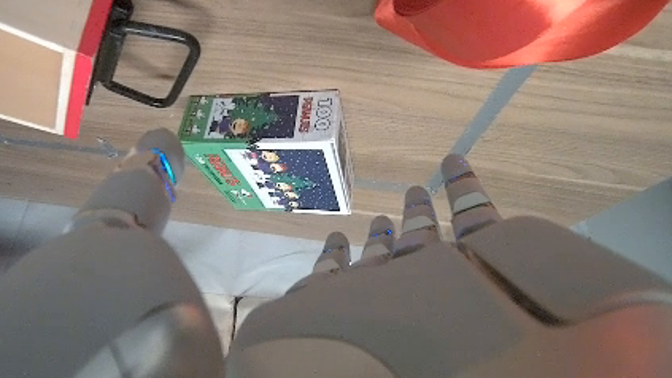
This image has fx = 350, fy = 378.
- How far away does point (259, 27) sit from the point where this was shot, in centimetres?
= 26.7
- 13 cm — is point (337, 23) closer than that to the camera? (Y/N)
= N
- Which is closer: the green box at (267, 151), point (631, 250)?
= green box at (267, 151)
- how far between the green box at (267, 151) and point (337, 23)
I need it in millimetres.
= 122
